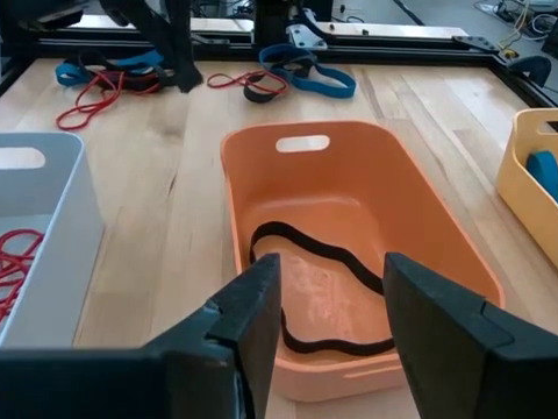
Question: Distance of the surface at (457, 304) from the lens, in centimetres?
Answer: About 7.1 cm

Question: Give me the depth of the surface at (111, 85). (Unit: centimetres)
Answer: About 49.4 cm

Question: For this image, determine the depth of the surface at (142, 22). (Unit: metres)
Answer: About 0.284 m

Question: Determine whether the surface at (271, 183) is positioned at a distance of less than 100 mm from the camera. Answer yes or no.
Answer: No

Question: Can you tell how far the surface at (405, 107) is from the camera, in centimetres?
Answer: About 50.6 cm

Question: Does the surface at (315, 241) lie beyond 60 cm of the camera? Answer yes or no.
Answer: No

